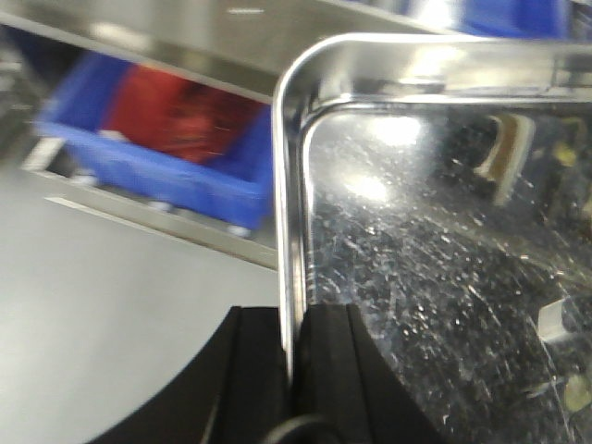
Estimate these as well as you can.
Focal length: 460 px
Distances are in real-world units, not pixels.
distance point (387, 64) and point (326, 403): They're about 15.1 centimetres apart.
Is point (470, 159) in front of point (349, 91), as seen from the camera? Yep.
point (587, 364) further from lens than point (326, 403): Yep.
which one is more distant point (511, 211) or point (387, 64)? Point (387, 64), it's more distant.
